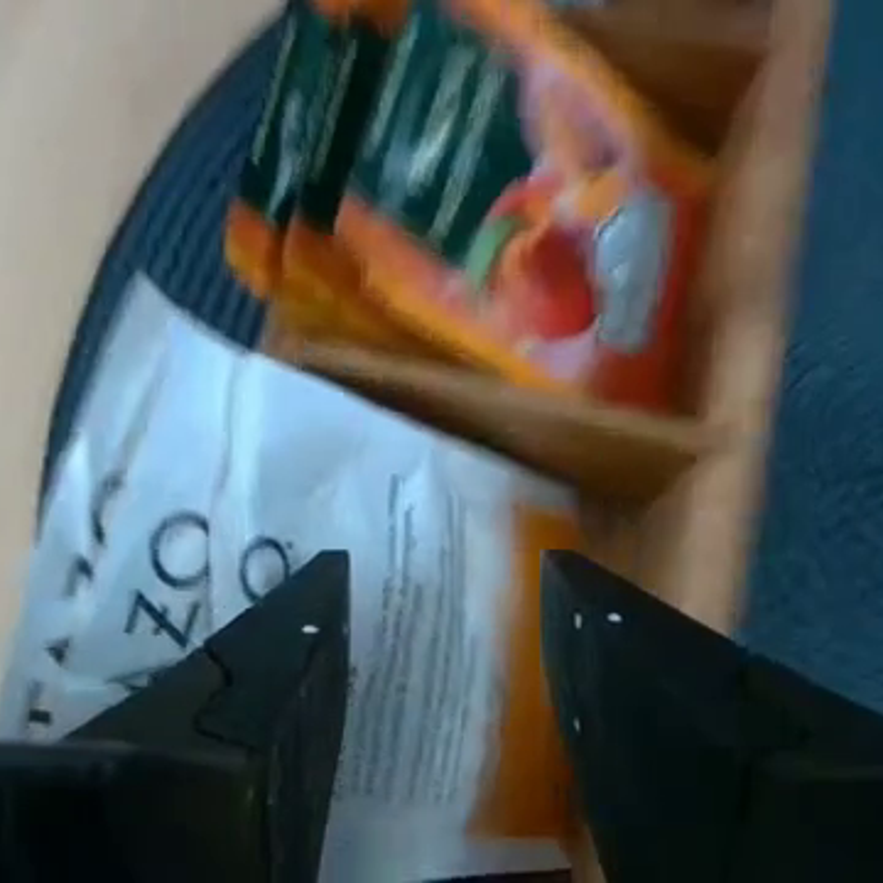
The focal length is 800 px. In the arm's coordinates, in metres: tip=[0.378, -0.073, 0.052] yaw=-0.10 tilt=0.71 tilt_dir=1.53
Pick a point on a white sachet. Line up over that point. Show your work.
White sachet: pixel (271, 540)
Where the gripper would land: (422, 594)
Offset right in the image ≈ -0.021 m
Offset up in the image ≈ 0.005 m
Image right, in the arm's axes = (cos(yaw), sin(yaw)) = (cos(-0.10), sin(-0.10)) = (0.995, -0.100)
Image up, in the arm's axes = (-sin(yaw), cos(yaw)) = (0.100, 0.995)
Move = offset right × image right + offset up × image up = -0.021 × (0.995, -0.100) + 0.005 × (0.100, 0.995) = (-0.020, 0.007) m
New position = tip + move = (0.378, -0.073) + (-0.020, 0.007) = (0.358, -0.066) m
Distance to move = √((-0.020)² + 0.007²) = 0.021 m
Lined up before the move (within 0.02 m)? 0.021 ≥ 0.02, so no
